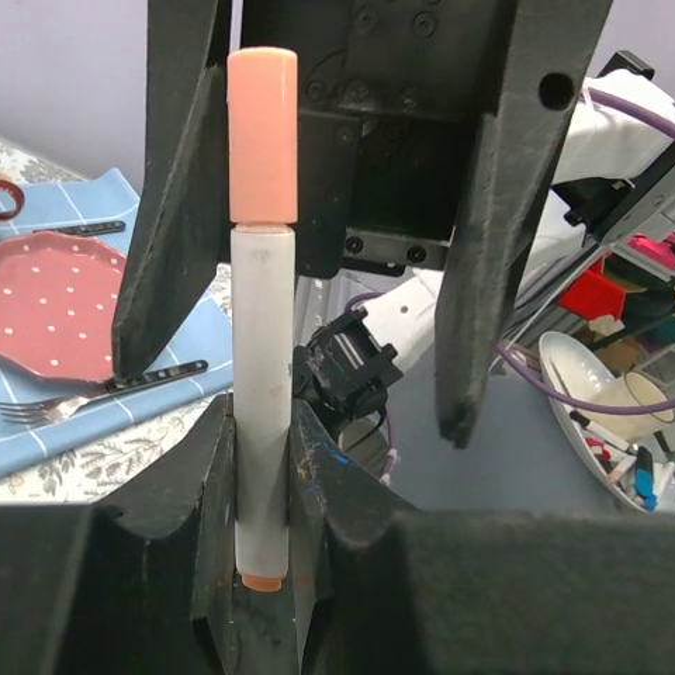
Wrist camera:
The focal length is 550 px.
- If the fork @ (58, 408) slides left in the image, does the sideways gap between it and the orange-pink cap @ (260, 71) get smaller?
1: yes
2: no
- 2
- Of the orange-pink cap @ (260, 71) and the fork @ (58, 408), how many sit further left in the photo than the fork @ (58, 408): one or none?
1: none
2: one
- 1
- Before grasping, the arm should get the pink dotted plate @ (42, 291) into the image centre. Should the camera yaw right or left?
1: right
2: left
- 2
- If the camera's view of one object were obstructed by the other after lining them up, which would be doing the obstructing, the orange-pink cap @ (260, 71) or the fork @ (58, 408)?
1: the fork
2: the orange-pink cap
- 2
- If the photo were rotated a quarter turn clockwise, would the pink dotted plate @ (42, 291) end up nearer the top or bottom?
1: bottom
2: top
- 2
